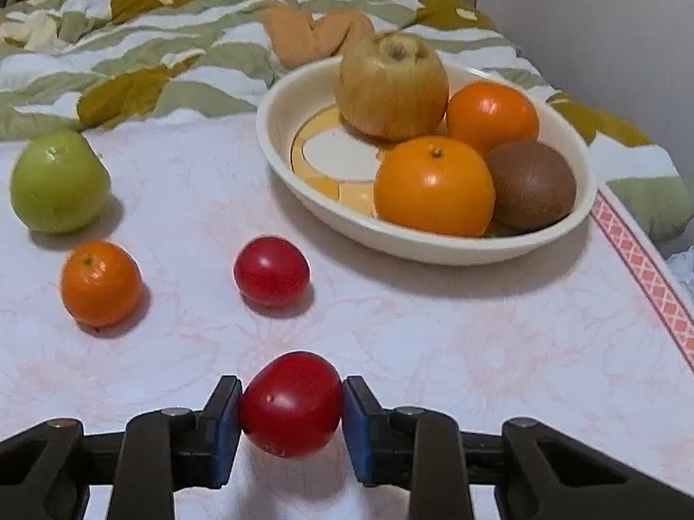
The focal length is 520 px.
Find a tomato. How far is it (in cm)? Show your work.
Location: (292, 405)
Opposite edges: (291, 352), (291, 458)
Span in pixels = 458 - 352 = 106 px
Actual span: about 2.9 cm
Depth = focal length * actual span / span in pixels = 520 * 2.9 / 106 = 14.2 cm
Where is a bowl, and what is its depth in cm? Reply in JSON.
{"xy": [428, 245], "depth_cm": 21.5}
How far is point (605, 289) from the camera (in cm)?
24.1
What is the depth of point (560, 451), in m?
0.08
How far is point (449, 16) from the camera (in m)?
0.96
